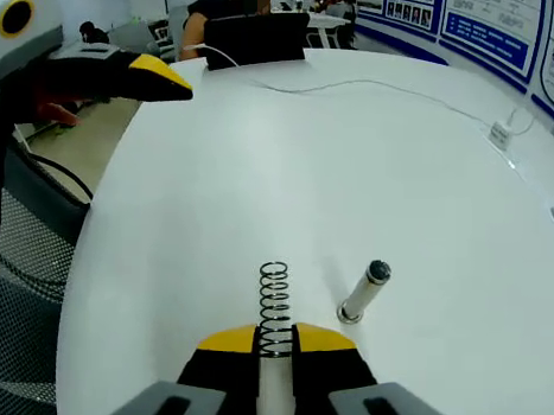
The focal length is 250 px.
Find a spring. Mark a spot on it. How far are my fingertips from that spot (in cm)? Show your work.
Where the fingertips would meet: at (286, 322), depth: about 12.5 cm
Spring: at (272, 291), depth: about 15.6 cm
Forward = object depth - fingertip depth = 15.6 - 12.5 = 3.1 cm
Right of the fingertips: about -0.8 cm
Down from the fingertips: about -0.8 cm
Total distance = sqrt(forward^2 + right^2 + down^2) = sqrt(3.1^2 + (-0.8)^2 + (-0.8)^2) = 3.3 cm
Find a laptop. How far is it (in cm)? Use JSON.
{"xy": [252, 39], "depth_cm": 44.1}
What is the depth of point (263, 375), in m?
0.120
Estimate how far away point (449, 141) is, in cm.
28.4
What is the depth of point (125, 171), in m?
0.243
